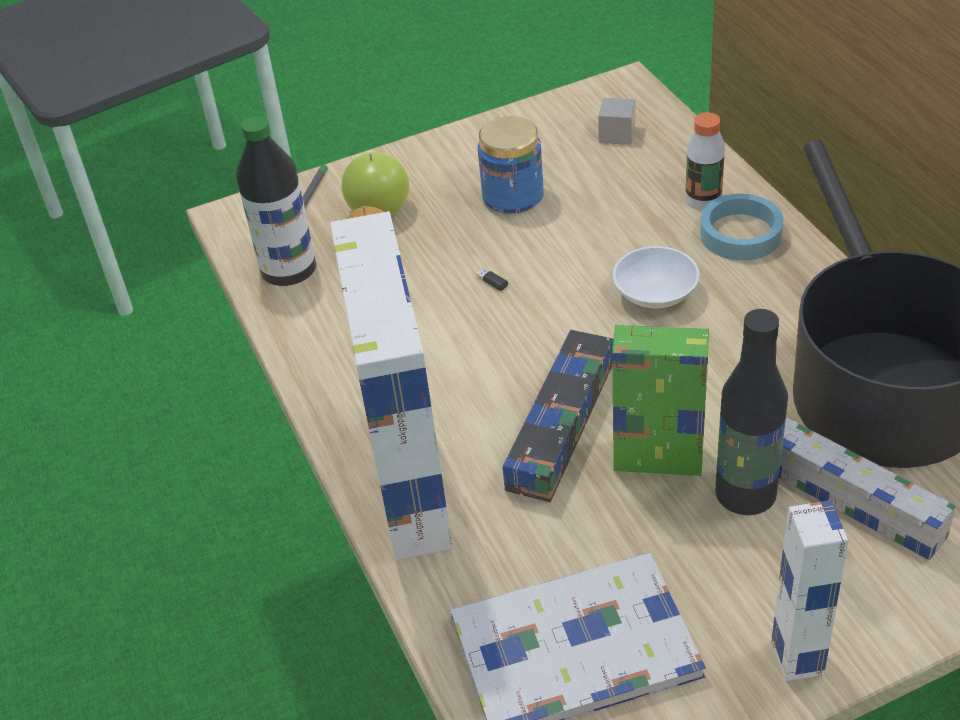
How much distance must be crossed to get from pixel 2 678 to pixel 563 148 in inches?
44.93

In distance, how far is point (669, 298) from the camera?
1541 millimetres

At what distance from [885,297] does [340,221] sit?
0.592 meters

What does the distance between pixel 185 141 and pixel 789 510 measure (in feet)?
7.206

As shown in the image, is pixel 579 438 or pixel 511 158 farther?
pixel 511 158

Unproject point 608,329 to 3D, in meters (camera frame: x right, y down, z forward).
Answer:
(0.144, -0.034, 1.518)

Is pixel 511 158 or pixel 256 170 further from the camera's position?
pixel 511 158

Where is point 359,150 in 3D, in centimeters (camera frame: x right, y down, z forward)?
(-25.9, -45.1, 291.4)

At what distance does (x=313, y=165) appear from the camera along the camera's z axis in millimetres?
2888

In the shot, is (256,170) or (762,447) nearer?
(762,447)

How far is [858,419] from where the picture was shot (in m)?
1.315

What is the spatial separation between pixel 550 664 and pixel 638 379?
276mm

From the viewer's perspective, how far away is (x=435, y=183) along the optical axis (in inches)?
68.39

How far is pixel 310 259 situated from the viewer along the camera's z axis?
1.615 metres

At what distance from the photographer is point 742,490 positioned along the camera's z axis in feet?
4.240

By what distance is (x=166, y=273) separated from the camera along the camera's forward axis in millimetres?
2668

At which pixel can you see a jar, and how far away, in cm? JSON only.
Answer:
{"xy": [510, 164], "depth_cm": 162.1}

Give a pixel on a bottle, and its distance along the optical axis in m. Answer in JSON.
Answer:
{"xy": [274, 207], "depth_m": 1.534}

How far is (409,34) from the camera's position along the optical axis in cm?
323.8
